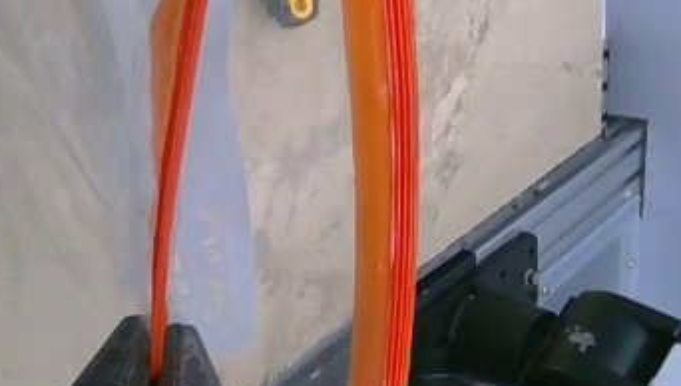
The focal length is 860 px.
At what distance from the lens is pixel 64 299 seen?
38.8 cm

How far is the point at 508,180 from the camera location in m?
0.679

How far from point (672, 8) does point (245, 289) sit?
48.3cm

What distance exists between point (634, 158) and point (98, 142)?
58.7 centimetres

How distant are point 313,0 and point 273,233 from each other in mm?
134

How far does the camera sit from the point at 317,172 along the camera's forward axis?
507mm

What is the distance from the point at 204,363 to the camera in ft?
0.388

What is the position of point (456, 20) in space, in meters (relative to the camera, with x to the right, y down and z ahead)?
(0.073, -0.113, 0.583)

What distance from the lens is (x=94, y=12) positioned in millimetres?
362

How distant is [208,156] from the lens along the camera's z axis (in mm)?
437

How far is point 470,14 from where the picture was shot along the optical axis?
593 millimetres

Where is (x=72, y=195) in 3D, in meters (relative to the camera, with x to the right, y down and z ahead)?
(-0.123, 0.001, 0.380)

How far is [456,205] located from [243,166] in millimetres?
219

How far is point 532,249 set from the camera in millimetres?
711

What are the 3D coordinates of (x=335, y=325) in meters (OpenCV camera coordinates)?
(-0.006, 0.084, 0.553)

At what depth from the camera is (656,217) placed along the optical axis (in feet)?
2.816

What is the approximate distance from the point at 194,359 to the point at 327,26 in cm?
38.5

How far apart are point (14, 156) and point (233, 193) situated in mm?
134
